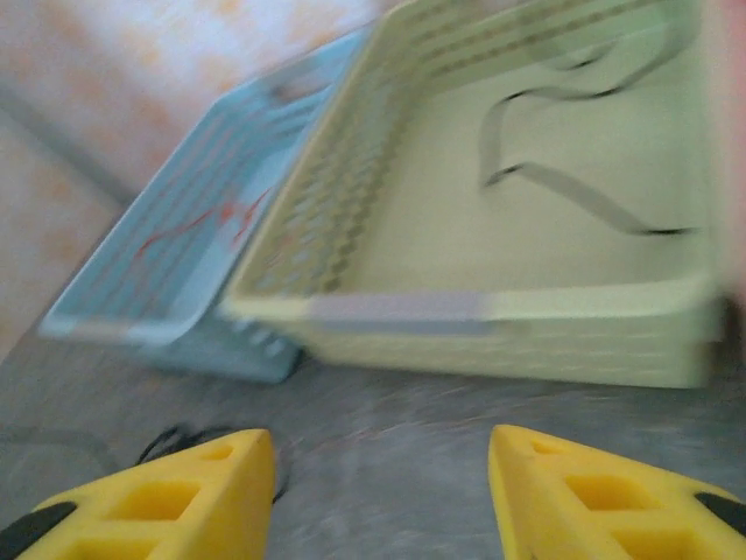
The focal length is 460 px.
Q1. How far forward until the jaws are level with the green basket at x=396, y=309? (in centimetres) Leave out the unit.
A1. 7.5

